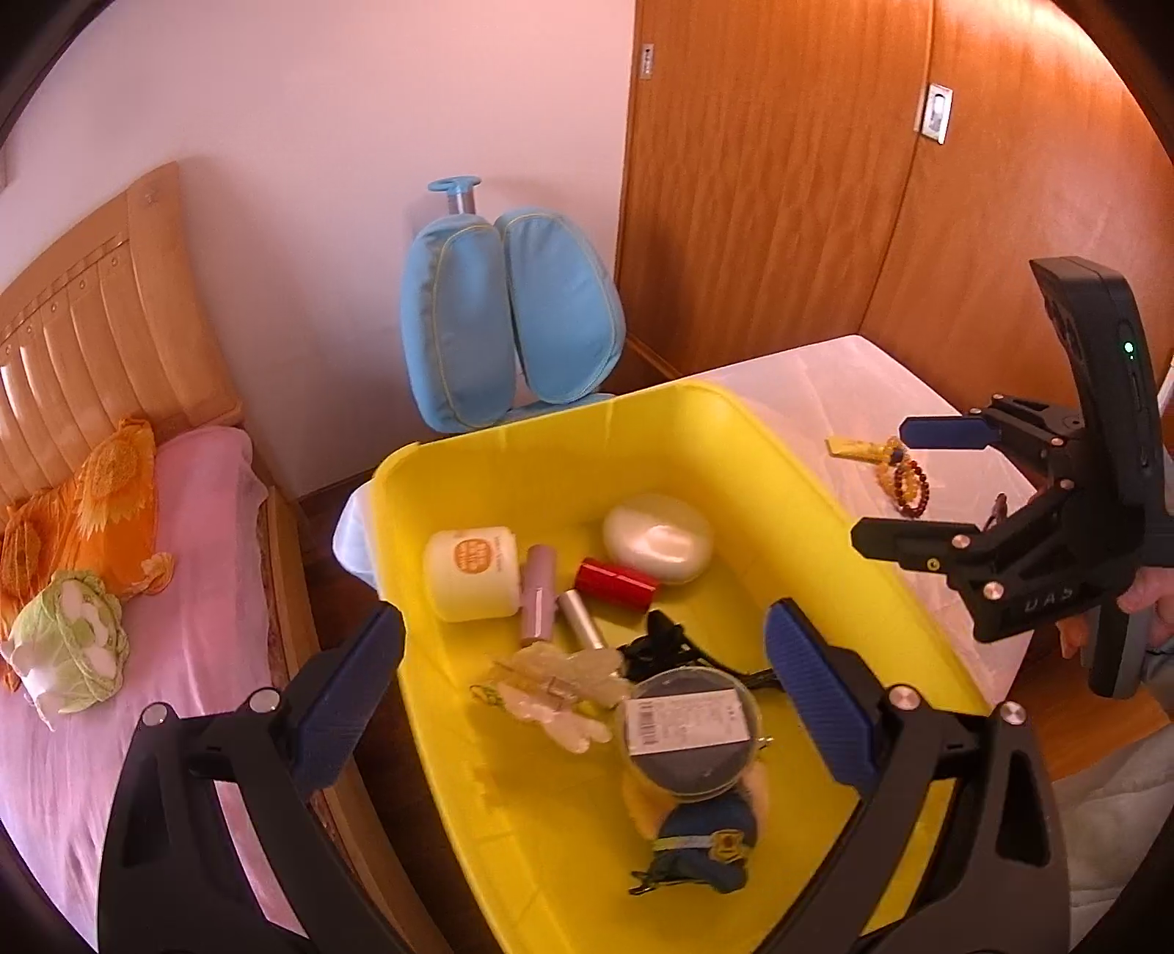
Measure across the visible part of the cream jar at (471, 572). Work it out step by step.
Real span ≈ 5.8 cm
Edges: (468, 528), (476, 620)
Span in the image = sqrt((476 - 468)^2 + (620 - 528)^2) = 92 px
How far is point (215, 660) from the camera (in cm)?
43.0
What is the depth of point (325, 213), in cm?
71.8
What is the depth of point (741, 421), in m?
0.274
